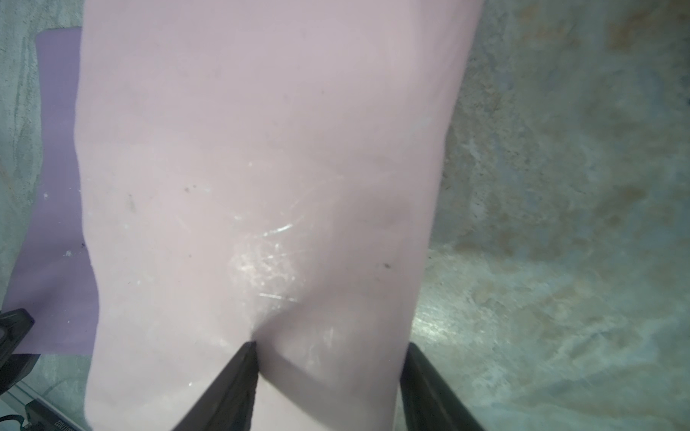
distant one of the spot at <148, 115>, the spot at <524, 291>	The spot at <524, 291>.
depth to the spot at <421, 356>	85 mm.
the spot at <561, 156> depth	115 mm.
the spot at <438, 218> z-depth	135 mm.
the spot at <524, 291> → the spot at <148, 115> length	171 mm.
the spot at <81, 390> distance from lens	308 mm.
